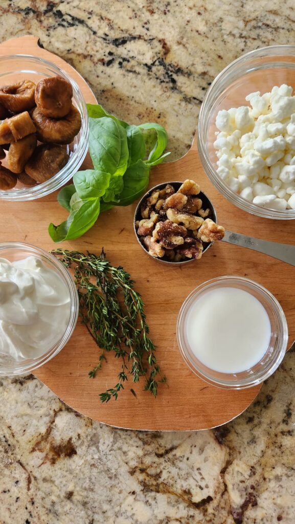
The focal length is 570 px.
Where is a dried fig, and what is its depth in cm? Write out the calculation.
Pixel: (57, 126)
Endpoints: (36, 126), (80, 126)
Apparent size = 80 - 36 = 44 px
True size ~ 3.4 cm
Depth = focal length * true size / apparent size = 570 * 3.4 / 44 = 44.0 cm
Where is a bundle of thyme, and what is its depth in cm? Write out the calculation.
Pixel: (113, 319)
Endpoints: (84, 254), (154, 396)
Apparent size = sqrt((154 - 84)**2 + (396 - 254)**2) = 158 px
True size ~ 12.5 cm
Depth = focal length * true size / apparent size = 570 * 12.5 / 158 = 45.1 cm
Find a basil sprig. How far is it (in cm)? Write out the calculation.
Pixel: (110, 171)
Endpoints: (59, 241), (148, 123)
Apparent size = sqrt((148 - 59)**2 + (241 - 123)**2) = 148 px
True size ~ 11.3 cm
Depth = focal length * true size / apparent size = 570 * 11.3 / 148 = 43.5 cm
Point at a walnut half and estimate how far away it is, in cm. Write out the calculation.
Pixel: (184, 219)
Endpoints: (166, 212), (201, 224)
Apparent size = sqrt((201 - 166)**2 + (224 - 212)**2) = 37 px
True size ~ 2.8 cm
Depth = focal length * true size / apparent size = 570 * 2.8 / 37 = 43.1 cm
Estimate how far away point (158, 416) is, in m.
0.459
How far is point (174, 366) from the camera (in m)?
0.461
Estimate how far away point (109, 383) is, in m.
0.460
